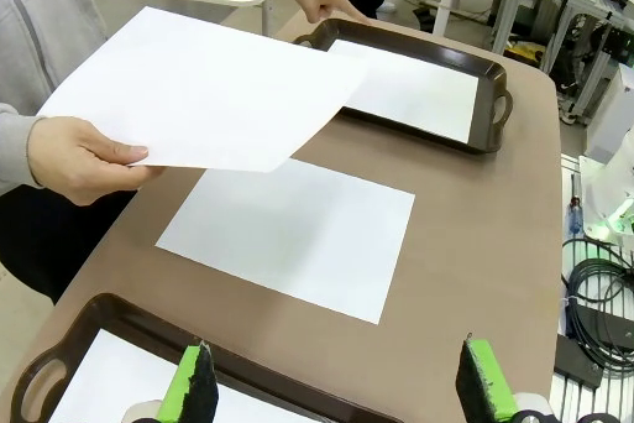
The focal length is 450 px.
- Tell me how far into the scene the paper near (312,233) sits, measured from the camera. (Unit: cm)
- 57.7cm
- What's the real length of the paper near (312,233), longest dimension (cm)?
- 29.2cm
